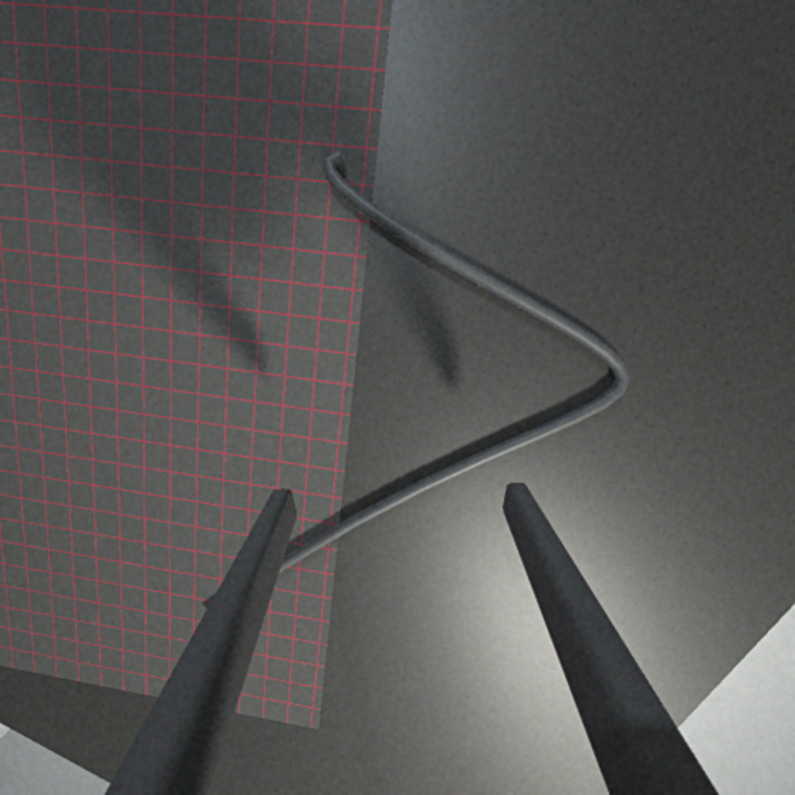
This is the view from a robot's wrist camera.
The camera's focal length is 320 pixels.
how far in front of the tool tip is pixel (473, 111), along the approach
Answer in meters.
0.096 meters
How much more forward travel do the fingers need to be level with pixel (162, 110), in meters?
0.111 meters
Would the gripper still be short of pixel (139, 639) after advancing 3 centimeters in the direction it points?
No
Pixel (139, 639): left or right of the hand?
Left
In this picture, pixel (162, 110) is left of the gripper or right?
Left
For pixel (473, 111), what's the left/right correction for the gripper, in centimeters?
Right 3.5 centimeters
